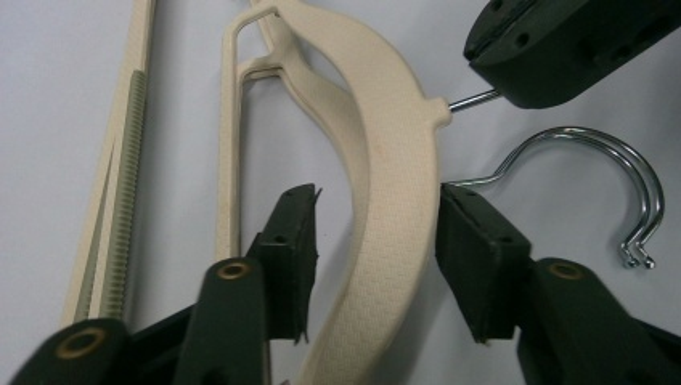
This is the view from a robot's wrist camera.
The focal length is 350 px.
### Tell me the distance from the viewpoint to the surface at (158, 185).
152 mm

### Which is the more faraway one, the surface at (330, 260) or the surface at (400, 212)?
the surface at (330, 260)

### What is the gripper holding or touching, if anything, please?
A beige clothes hanger, between its fingers.

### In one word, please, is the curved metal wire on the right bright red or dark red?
Silver

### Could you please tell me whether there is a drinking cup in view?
No, there isn't.

